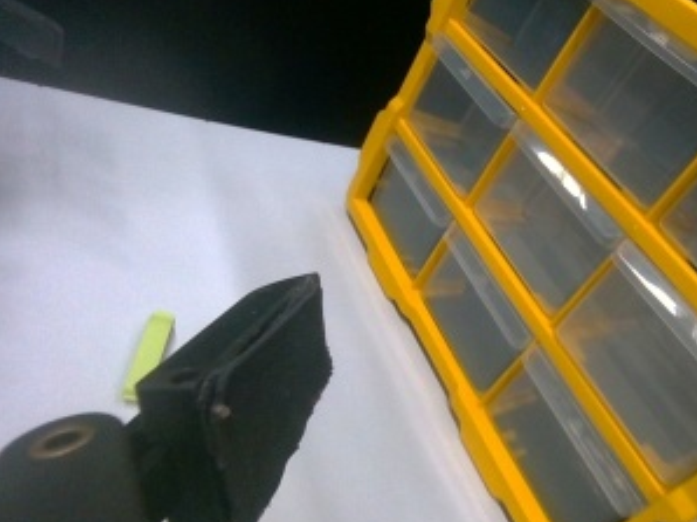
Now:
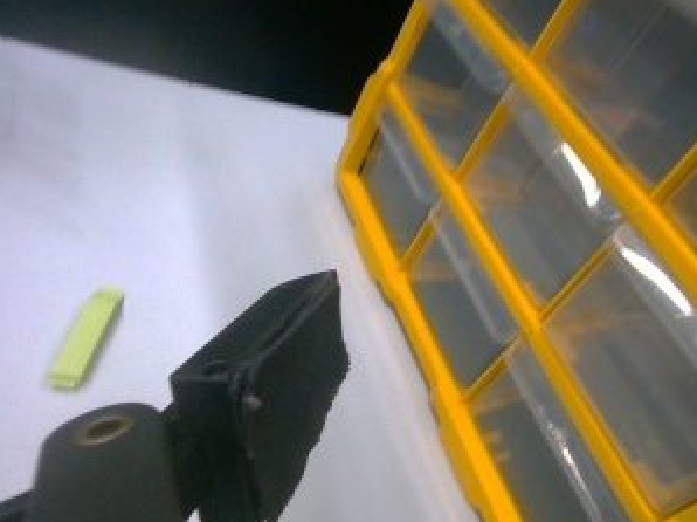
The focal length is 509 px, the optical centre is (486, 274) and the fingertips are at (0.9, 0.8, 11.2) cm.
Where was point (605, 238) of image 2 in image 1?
[609, 252]
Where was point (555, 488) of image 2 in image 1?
[571, 475]
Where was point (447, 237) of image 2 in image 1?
[461, 256]
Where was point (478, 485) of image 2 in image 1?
[500, 478]
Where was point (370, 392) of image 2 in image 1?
[392, 400]
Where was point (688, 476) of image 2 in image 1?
[689, 453]
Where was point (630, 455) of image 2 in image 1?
[639, 440]
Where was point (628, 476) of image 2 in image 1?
[639, 458]
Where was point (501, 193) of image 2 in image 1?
[506, 215]
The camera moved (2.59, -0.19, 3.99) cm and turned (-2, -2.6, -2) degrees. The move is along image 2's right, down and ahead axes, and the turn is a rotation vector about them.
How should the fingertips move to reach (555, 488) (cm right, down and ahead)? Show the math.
Match in image 1: (571, 475)
Lens distortion: small
With the camera's turn undone = (571, 475) rotated by (2, 2.6, 2) degrees = (587, 460)
Disparity in x = 587 − 555 = 32 px
Pixels from centre = 587 − 486 = 101 px
Depth = (focal length × move right − pixels from centre × move ahead) / disparity = (509 × 2.59 − 101 × 3.99) / 32 = (1318.31 − 402.99) / 32 = 915.32 / 32 = 28.6 cm
Right of the camera = (x − centre x) × depth / focal length = (555 − 486) × 28.6 / 509 = 3.9 cm
Down from the camera = (y − centre y) × depth / focal length = (488 − 274) × 28.6 / 509 = 12.0 cm
Offset = (right, down, depth) − fingertips = (3.9, 12.0, 28.6) − (0.9, 0.8, 11.2) = (3.0, 11.2, 17.4) cm
Is that point where the fingertips would close? no
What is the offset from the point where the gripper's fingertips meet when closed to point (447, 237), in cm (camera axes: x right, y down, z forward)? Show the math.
Match in image 1: (461, 256)
Lens distortion: small
With the camera's turn undone = (461, 256) rotated by (2, 2.6, 2) degrees = (485, 238)
Disparity in x = 485 − 447 = 38 px
Pixels from centre = 485 − 486 = -1 px
Depth = (focal length × move right − pixels from centre × move ahead) / disparity = (509 × 2.59 − (-1) × 3.99) / 38 = (1318.31 − (-3.99)) / 38 = 1322.3 / 38 = 34.8 cm
Right of the camera = (x − centre x) × depth / focal length = (447 − 486) × 34.8 / 509 = -2.7 cm
Down from the camera = (y − centre y) × depth / focal length = (237 − 274) × 34.8 / 509 = -2.5 cm
Offset = (right, down, depth) − fingertips = (-2.7, -2.5, 34.8) − (0.9, 0.8, 11.2) = (-3.6, -3.3, 23.6) cm
Is that point where the fingertips would close? no
